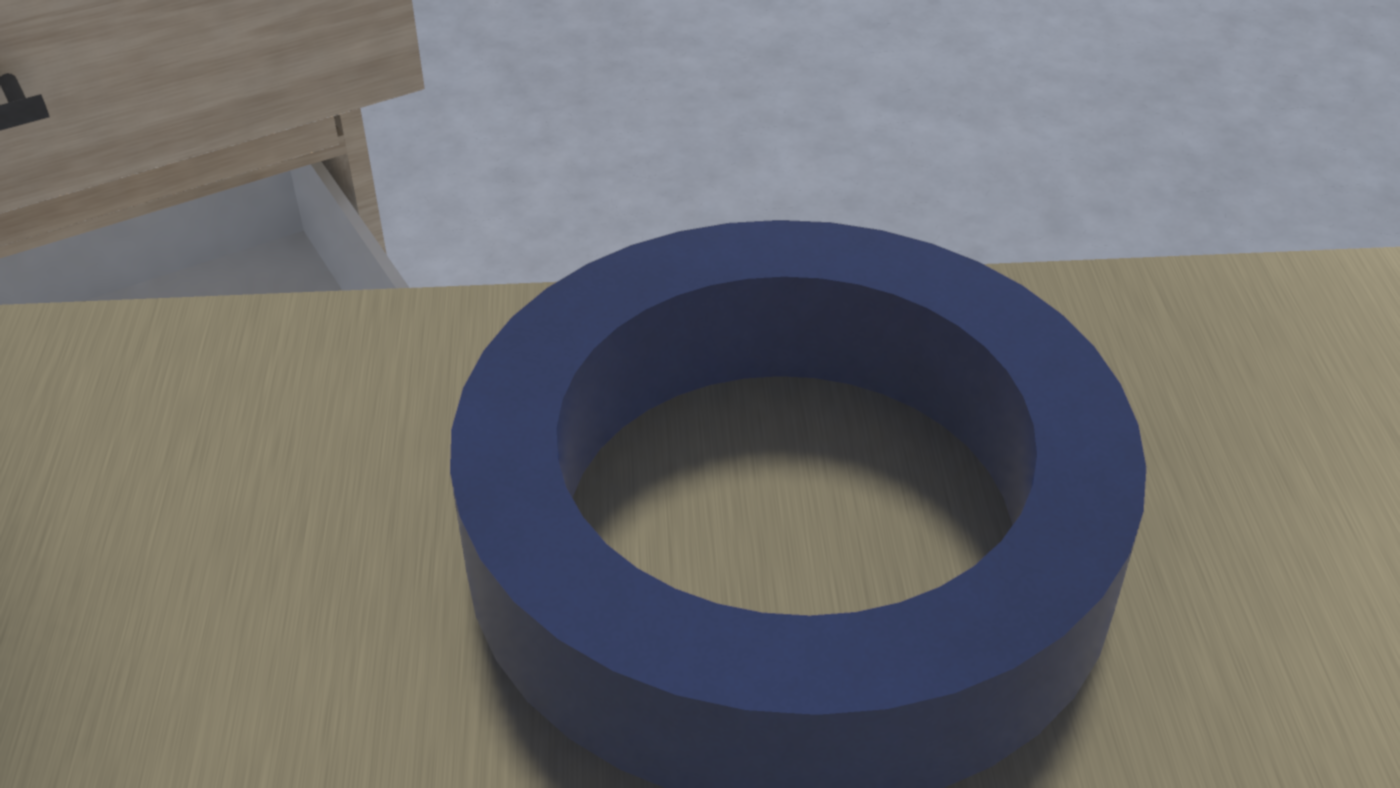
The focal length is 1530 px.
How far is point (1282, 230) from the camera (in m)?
1.759
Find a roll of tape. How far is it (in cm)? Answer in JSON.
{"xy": [794, 675], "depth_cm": 20.8}
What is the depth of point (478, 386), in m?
0.250
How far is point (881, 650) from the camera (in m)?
0.211
